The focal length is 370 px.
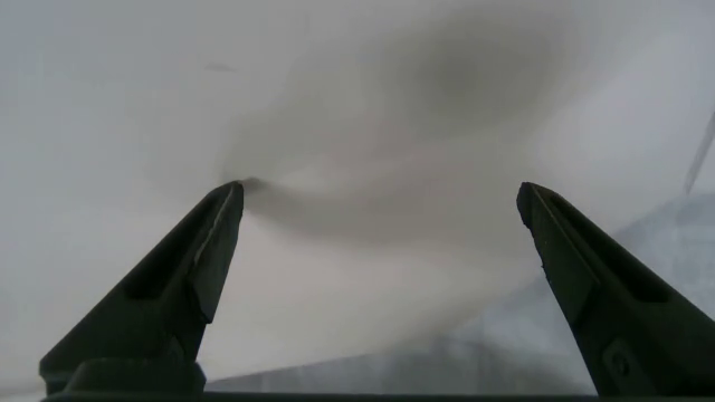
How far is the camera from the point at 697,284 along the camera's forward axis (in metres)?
0.48
